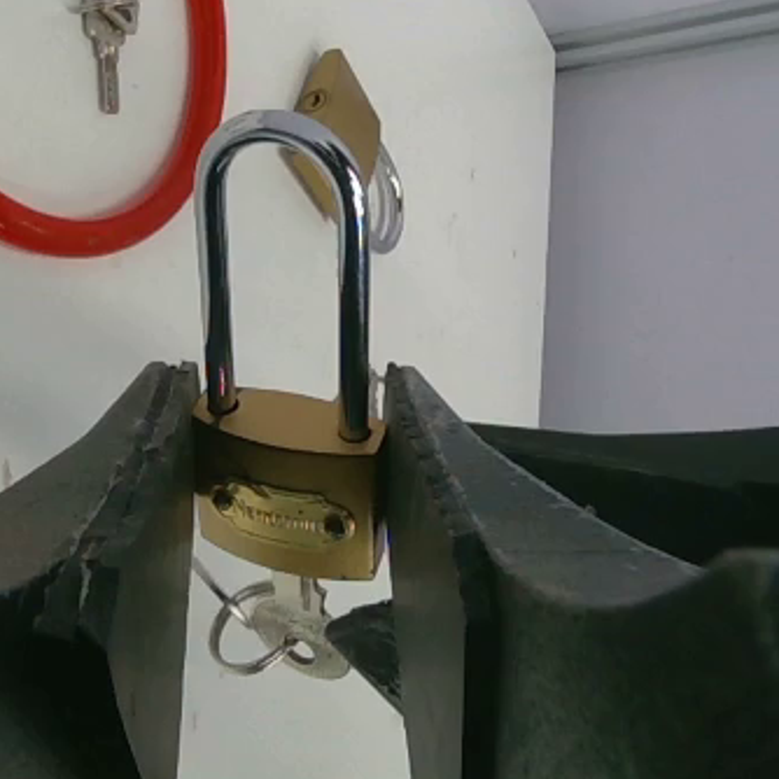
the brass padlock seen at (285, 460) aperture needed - 23 millimetres
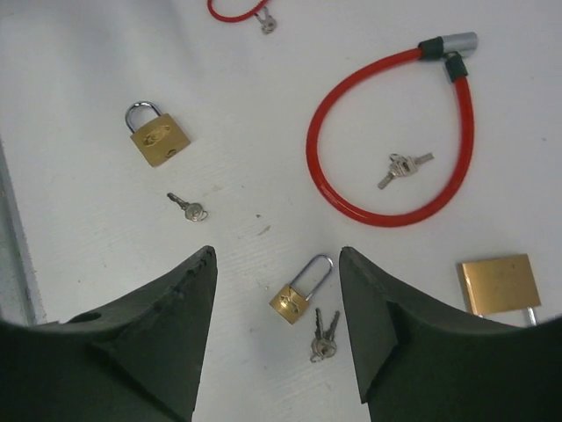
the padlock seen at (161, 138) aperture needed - 46 millimetres
